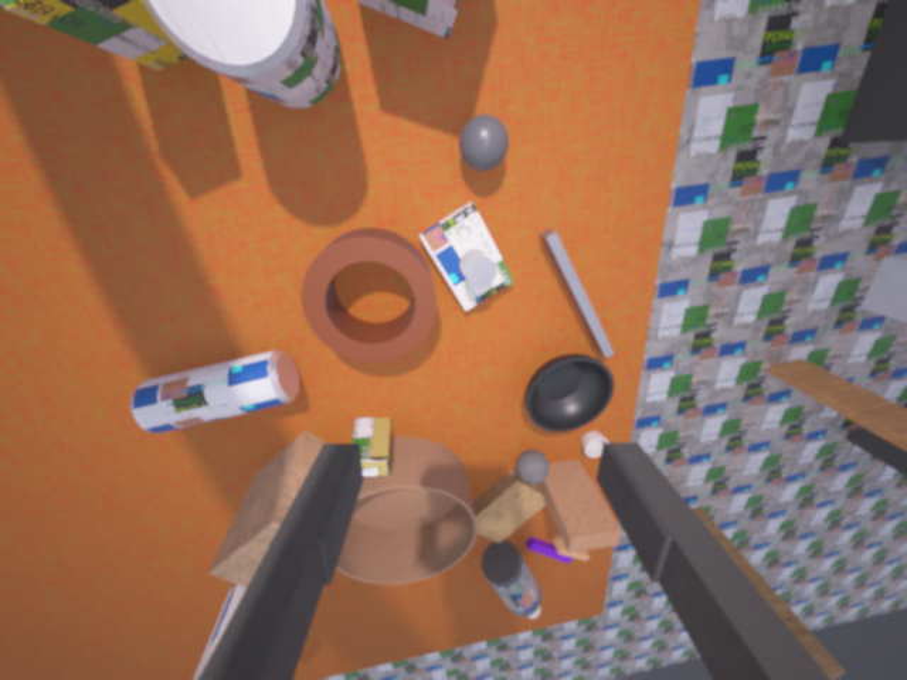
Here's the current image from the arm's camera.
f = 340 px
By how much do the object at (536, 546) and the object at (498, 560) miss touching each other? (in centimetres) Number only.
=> 1.5
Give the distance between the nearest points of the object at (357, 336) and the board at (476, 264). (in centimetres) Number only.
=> 0.8
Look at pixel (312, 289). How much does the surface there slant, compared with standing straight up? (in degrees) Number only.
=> 90
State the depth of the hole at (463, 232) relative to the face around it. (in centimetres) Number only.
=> 0.5
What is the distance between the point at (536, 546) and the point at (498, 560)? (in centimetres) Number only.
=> 7.1
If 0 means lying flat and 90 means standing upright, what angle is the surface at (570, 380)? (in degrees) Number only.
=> 0
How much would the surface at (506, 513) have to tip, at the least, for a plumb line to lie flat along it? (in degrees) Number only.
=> 90
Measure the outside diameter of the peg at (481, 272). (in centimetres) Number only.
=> 2.8
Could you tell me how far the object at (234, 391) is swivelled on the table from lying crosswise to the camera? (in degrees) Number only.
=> 11
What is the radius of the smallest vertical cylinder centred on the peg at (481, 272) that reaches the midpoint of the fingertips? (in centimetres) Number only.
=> 4.5
